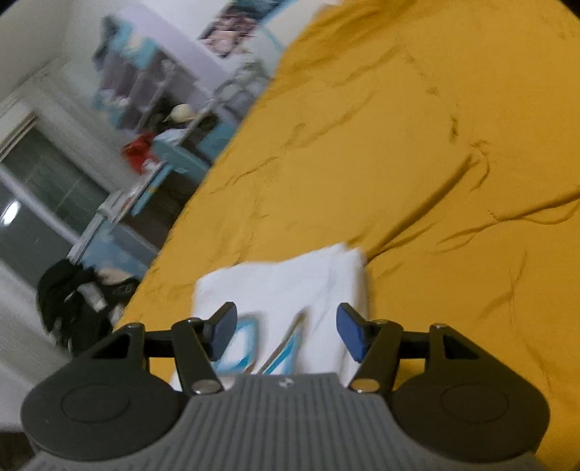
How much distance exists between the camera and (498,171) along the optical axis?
196 mm

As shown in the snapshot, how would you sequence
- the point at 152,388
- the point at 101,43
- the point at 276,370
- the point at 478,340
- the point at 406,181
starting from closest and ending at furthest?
the point at 152,388 < the point at 478,340 < the point at 276,370 < the point at 406,181 < the point at 101,43

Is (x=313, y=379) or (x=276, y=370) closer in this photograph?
(x=313, y=379)

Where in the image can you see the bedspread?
[435,162]

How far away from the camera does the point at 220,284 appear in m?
0.380

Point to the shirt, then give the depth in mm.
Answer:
(282,282), 303 mm

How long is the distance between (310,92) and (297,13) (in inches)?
39.85

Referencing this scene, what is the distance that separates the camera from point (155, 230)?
2.224 metres

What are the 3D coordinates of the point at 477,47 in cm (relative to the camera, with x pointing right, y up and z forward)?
(37.7, 39.0, 33.8)

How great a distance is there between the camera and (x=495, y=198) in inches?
7.39

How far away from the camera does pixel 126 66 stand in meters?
1.677

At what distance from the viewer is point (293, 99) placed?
3.186ft

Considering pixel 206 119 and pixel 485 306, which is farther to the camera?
pixel 206 119

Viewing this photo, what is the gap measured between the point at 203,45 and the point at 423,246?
2283 millimetres

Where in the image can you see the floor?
[30,356]

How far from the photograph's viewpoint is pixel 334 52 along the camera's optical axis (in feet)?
3.439

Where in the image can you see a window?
(32, 203)

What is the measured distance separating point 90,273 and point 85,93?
207.5cm

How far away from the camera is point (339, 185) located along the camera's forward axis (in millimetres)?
370

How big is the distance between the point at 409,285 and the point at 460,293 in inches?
1.78

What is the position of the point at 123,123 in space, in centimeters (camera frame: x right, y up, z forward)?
(-170.0, 123.3, 225.7)
